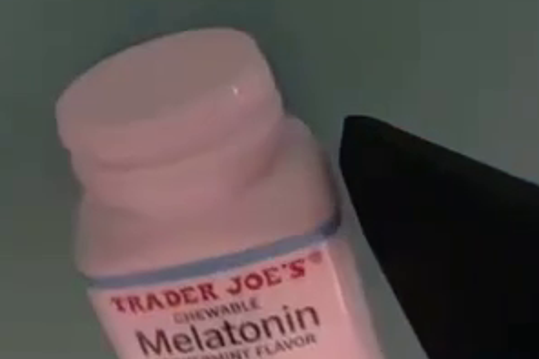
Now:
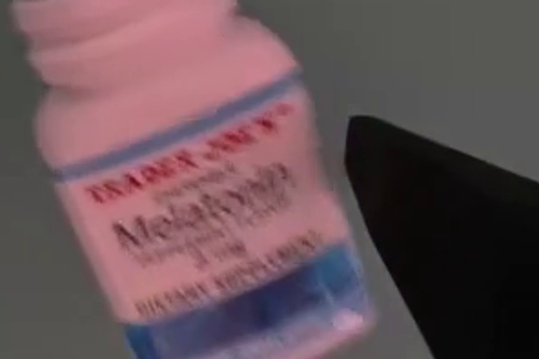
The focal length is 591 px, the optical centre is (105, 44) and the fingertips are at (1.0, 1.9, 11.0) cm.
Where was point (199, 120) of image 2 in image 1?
[226, 257]
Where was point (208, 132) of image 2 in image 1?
[236, 269]
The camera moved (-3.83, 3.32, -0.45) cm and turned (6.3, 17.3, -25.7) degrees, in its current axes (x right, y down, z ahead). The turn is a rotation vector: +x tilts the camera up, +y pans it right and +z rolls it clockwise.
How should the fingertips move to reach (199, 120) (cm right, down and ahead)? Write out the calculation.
Same point in image 1: (226, 257)
Lens distortion: small
With the camera's turn undone = (226, 257) rotated by (-6.3, -17.3, 25.7) degrees = (-73, 328)
Parallax in x = -73 - 199 = -272 px
Pixels from centre = -73 - 105 = -178 px
Depth = (focal length * move right - pixels from centre * move ahead) / parallax = (591 * (-3.83) - (-178) * (-0.45)) / (-272) = (-2263.53 - 80.1) / (-272) = -2343.63 / (-272) = 8.6 cm
Right of the camera = (x - centre x) * depth / focal length = (199 - 105) * 8.6 / 591 = 1.4 cm
Down from the camera = (y - centre y) * depth / focal length = (120 - 44) * 8.6 / 591 = 1.1 cm
From the fingertips = (right, down, depth) - fingertips = (1.4, 1.1, 8.6) - (1.0, 1.9, 11.0) = (0.4, -0.8, -2.4) cm
Is that point where the fingertips would close? maybe
